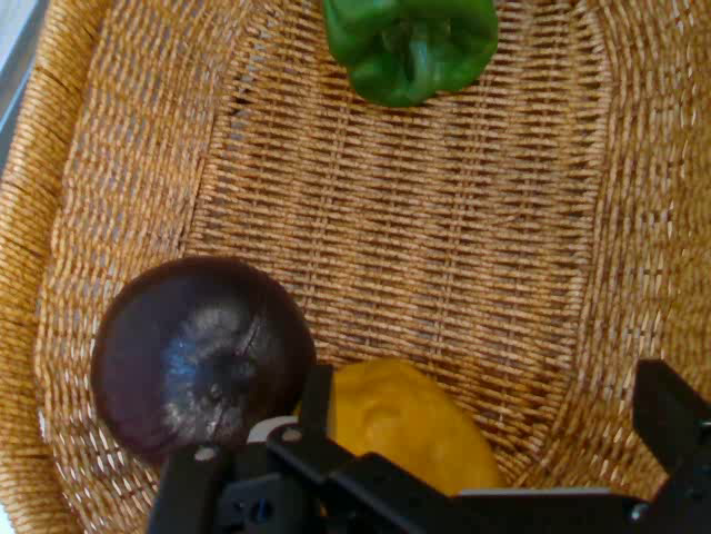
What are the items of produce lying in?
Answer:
They are lying in a brown woven wicker basket.
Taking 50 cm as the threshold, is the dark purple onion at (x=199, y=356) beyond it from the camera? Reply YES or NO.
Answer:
NO
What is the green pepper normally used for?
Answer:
Cooking and eating
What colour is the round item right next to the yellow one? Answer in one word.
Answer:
Purple
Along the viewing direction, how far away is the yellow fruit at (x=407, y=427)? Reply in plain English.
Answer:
It's 22.3 cm away.
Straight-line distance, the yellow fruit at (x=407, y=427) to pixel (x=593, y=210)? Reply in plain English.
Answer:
The distance is about 11.9 cm.
